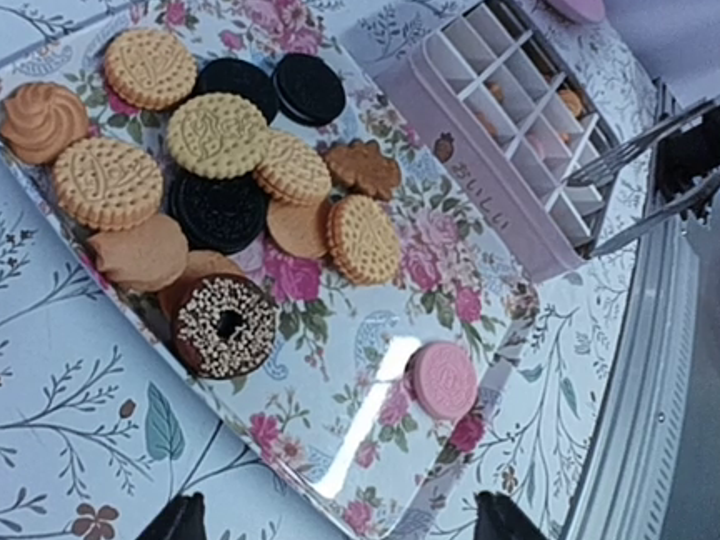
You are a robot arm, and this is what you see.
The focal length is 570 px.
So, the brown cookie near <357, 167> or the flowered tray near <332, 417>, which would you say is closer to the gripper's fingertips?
The flowered tray
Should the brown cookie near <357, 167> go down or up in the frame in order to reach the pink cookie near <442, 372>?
Down
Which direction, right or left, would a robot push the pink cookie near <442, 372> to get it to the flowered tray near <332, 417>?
Left
